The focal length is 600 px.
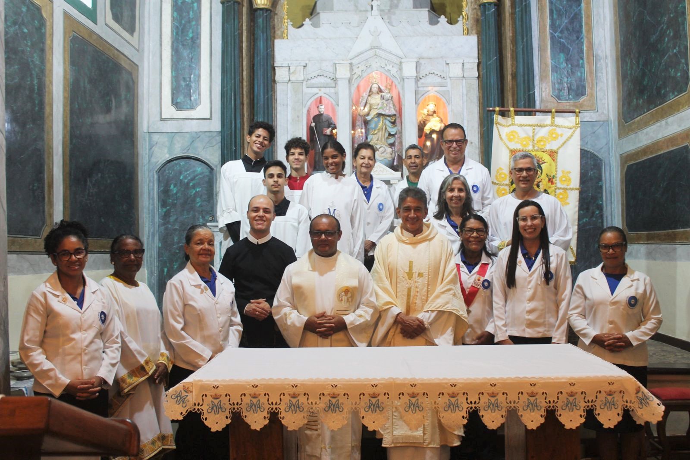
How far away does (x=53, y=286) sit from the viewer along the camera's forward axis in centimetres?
341

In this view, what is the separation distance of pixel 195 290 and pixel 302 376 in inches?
55.2

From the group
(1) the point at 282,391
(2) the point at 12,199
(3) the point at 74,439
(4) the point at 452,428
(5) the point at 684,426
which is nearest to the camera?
(3) the point at 74,439

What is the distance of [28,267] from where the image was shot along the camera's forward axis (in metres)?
5.98

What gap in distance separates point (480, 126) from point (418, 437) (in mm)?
6620

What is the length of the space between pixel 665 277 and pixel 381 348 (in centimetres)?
497

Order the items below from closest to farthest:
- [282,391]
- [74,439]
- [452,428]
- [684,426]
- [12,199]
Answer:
[74,439] → [282,391] → [452,428] → [684,426] → [12,199]

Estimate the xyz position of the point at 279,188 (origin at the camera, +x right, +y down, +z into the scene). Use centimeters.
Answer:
(-56, -36, 514)

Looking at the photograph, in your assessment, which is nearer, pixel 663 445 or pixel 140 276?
pixel 663 445

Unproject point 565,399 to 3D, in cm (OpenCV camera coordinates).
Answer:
(104, 80, 281)

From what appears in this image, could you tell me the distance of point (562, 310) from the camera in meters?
4.05

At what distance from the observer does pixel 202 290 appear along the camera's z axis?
3980 millimetres

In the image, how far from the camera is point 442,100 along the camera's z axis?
30.3 ft

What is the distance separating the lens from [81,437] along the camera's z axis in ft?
3.20

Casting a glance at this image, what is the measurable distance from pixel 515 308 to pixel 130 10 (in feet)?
23.7

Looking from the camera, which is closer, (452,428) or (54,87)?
(452,428)

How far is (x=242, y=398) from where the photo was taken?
281 centimetres

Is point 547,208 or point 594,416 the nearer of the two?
point 594,416

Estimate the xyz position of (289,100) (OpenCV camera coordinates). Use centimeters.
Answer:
(-86, -201, 924)

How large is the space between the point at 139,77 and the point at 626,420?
781 centimetres

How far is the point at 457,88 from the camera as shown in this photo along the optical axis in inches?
361

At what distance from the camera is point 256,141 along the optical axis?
19.0 feet

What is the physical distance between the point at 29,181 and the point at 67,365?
139 inches
